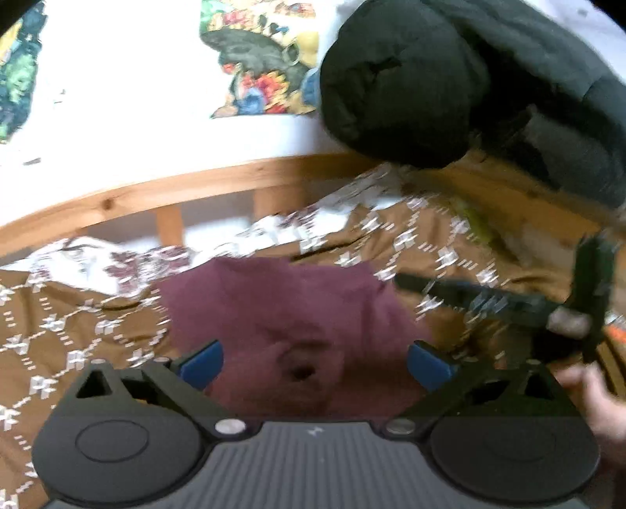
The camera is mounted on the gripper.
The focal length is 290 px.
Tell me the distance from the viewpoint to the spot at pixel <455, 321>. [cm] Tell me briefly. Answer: Approximately 33.4 cm.
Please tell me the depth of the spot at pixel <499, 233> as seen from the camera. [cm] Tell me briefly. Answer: Looks like 45.9 cm.
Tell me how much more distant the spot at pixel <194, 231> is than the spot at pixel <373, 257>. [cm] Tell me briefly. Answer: The spot at pixel <194, 231> sits 11.5 cm further back.
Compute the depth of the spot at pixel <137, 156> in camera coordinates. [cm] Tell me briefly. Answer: It's 43.8 cm away.
